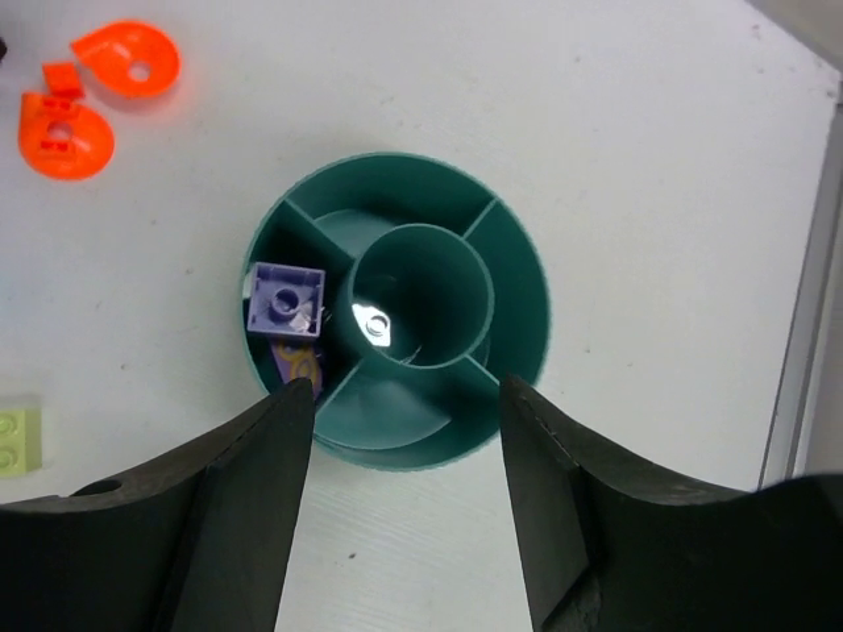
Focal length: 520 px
Is the purple brick located at (287, 292) more than 57 millimeters in width? No
How far does the camera sit from the round teal plastic compartment dish located at (437, 308)? Tell me briefly. It's about 280 millimeters away.
What is the distance between the camera and the purple brick located at (287, 292)? Tell me briefly. The purple brick located at (287, 292) sits about 238 millimeters away.
